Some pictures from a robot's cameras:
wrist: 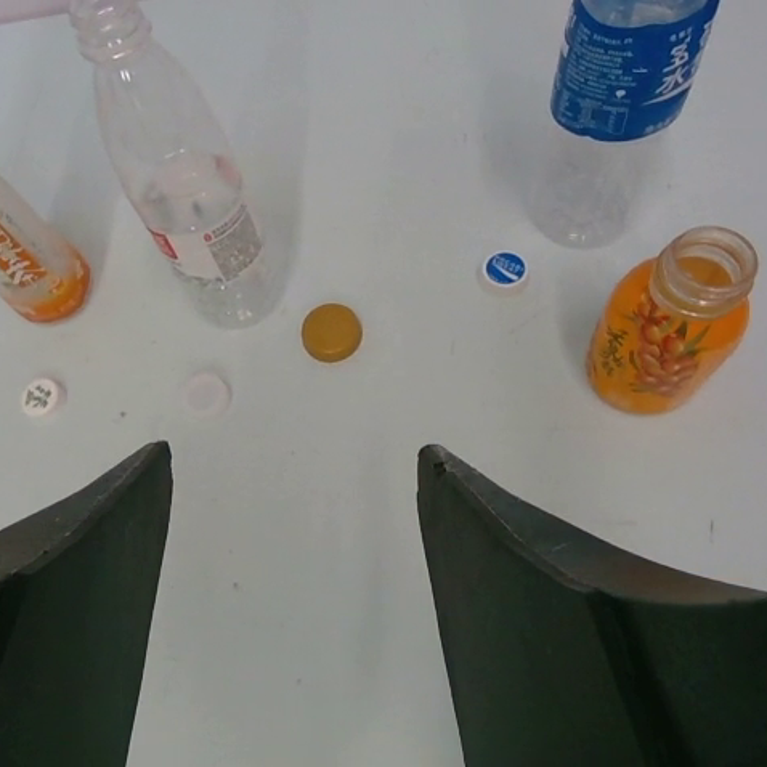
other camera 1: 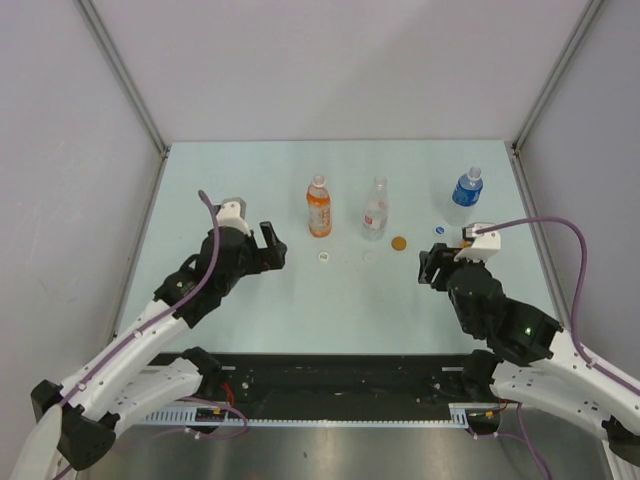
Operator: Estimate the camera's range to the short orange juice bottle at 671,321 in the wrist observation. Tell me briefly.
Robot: Estimated at 0.298 metres.
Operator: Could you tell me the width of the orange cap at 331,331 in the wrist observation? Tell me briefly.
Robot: 0.040 metres or so.
